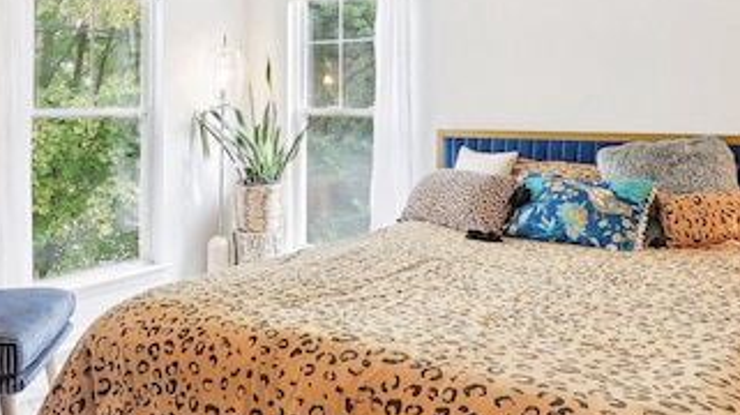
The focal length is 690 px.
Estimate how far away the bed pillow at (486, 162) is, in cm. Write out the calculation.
Endpoints: (455, 157), (516, 164)
Physical size ≈ 30.6 cm
Size in pixels = sqrt((516 - 455)^2 + (164 - 157)^2) = 61 px
Distance from the camera = focal length * physical size / size in pixels = 690 * 30.6 / 61 = 346.1 cm
